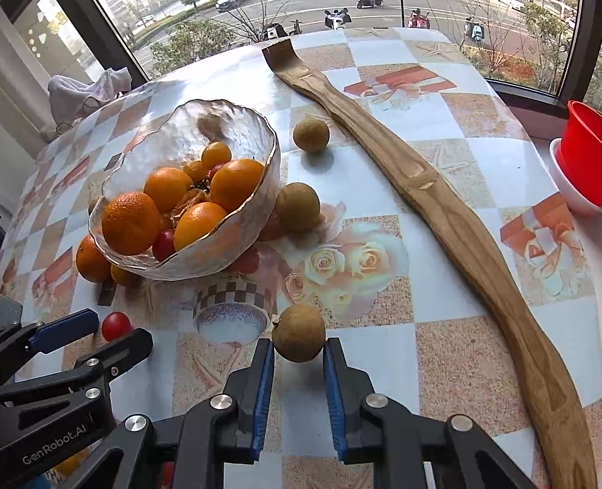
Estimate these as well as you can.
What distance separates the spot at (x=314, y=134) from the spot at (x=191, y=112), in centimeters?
Somewhere around 9.0 cm.
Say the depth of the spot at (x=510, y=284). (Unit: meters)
Depth: 0.113 m.
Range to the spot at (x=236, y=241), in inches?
It's roughly 5.3 in from the lens.
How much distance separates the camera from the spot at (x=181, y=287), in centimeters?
About 16.7 cm from the camera.
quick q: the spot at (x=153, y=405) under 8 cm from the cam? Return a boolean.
false
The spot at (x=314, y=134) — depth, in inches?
It's 7.2 in away.
